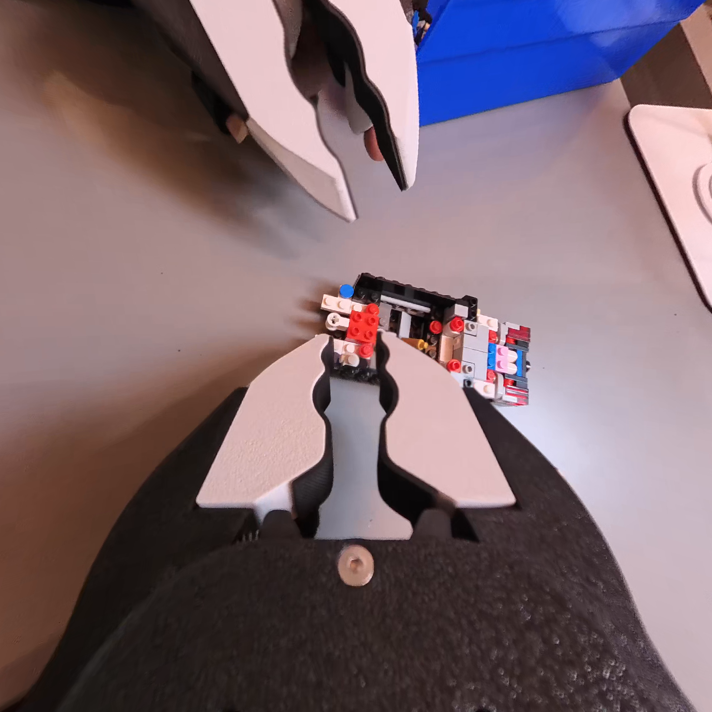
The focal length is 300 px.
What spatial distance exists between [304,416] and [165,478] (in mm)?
35

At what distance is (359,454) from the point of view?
16.5 centimetres

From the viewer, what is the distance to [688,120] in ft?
1.00

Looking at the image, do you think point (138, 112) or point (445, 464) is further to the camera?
point (138, 112)

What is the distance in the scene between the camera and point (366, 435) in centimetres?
16.8

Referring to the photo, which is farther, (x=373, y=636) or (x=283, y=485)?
(x=283, y=485)

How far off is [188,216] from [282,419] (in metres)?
0.16

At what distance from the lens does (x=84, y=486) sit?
5.32 inches

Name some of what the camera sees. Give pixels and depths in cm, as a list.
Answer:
- blue bin (539, 50): 20.6 cm
- red brick (362, 325): 16.2 cm

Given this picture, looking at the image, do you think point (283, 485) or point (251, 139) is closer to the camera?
point (283, 485)

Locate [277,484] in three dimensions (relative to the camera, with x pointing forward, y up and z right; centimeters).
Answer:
(6.6, -2.8, -1.7)

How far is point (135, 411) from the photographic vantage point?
0.480 feet

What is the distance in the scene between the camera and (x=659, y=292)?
0.805 ft

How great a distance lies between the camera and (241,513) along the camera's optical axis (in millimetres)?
61

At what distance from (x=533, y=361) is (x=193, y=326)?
21.4 centimetres

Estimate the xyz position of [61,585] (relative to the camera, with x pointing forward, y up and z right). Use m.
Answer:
(0.126, -0.097, -0.124)

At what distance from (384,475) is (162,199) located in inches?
7.74

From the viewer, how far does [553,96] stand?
0.894 ft
